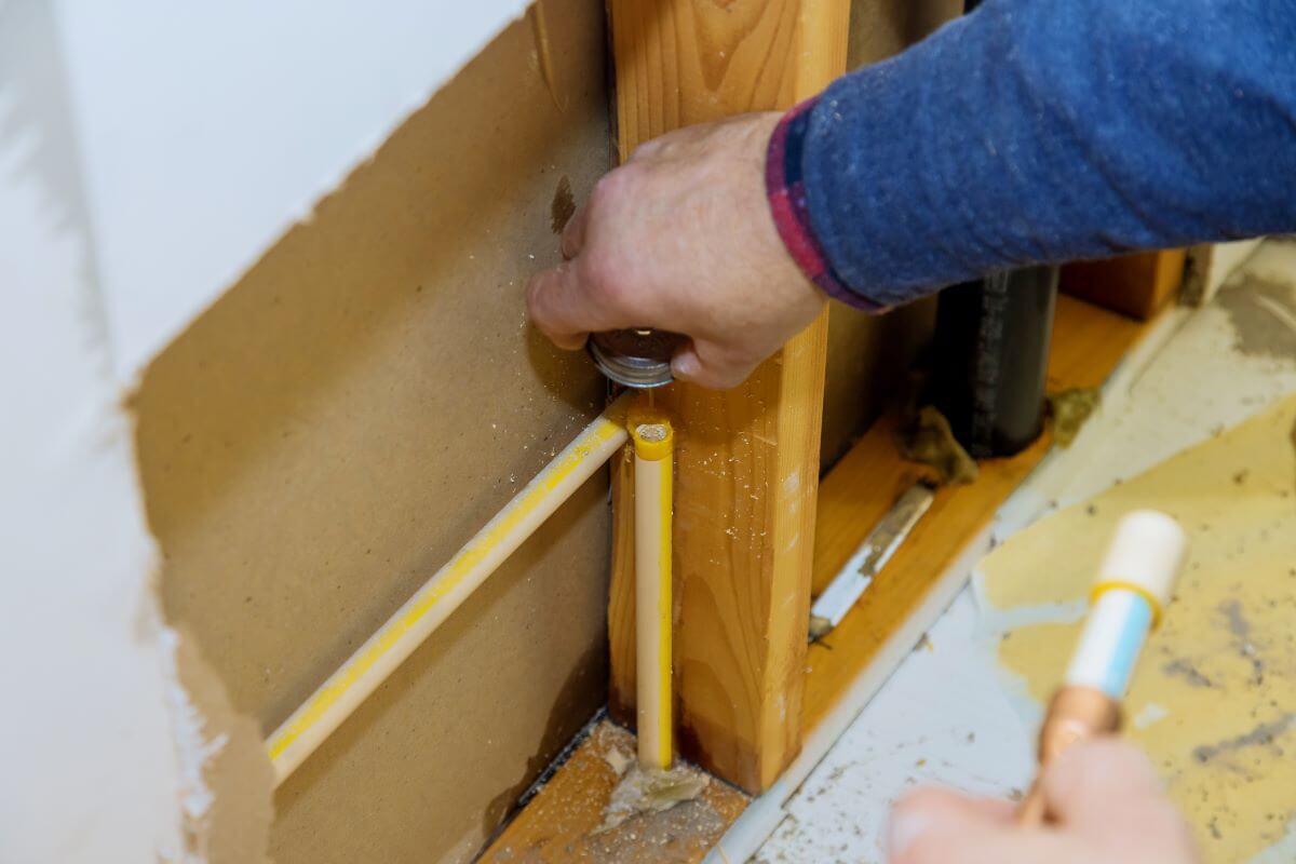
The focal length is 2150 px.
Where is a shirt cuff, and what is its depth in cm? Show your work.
Pixel: (796, 207)
Endpoints: (778, 124), (829, 296)
Size in the image = sqrt((829 - 778)^2 + (296 - 124)^2) = 179 px
True size: about 6.7 cm
Depth = focal length * true size / size in the image = 2150 * 6.7 / 179 = 80.5 cm
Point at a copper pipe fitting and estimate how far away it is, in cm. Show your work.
Pixel: (1064, 733)
Endpoints: (1018, 824), (1095, 689)
Size in the image = sqrt((1095 - 1018)^2 + (824 - 689)^2) = 155 px
True size: about 4.9 cm
Depth = focal length * true size / size in the image = 2150 * 4.9 / 155 = 68.0 cm
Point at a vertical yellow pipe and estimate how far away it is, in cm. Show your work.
Pixel: (652, 584)
Endpoints: (649, 410), (655, 766)
Size in the image = sqrt((655 - 649)^2 + (766 - 410)^2) = 356 px
True size: about 16.9 cm
Depth = focal length * true size / size in the image = 2150 * 16.9 / 356 = 102.1 cm
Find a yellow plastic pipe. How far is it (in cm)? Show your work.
Pixel: (445, 592)
Endpoints: (273, 764), (628, 406)
Size in the image = sqrt((628 - 273)^2 + (764 - 406)^2) = 504 px
True size: about 21.0 cm
Depth = focal length * true size / size in the image = 2150 * 21.0 / 504 = 89.6 cm
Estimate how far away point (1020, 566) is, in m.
1.315
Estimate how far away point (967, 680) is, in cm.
125.2
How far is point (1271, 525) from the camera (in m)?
1.336
